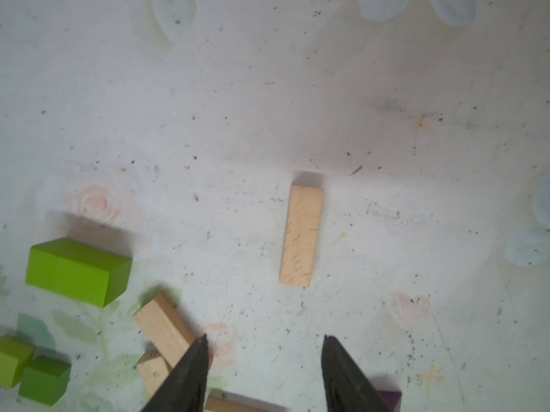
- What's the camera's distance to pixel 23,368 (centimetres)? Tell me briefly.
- The scene depth at pixel 23,368 is 18.8 cm.
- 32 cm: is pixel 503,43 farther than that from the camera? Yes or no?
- No.
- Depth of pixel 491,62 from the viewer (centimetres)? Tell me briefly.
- The image puts pixel 491,62 at a depth of 19.0 cm.
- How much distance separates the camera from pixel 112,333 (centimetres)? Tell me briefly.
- By my estimate, pixel 112,333 is 19.8 cm from the camera.
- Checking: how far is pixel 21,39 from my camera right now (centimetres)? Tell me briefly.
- Pixel 21,39 is at a depth of 17.7 cm.
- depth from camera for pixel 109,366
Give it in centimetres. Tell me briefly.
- From the lens, pixel 109,366 is about 20.0 cm away.
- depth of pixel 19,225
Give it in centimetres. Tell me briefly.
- Looking through the camera, pixel 19,225 is about 18.7 cm away.
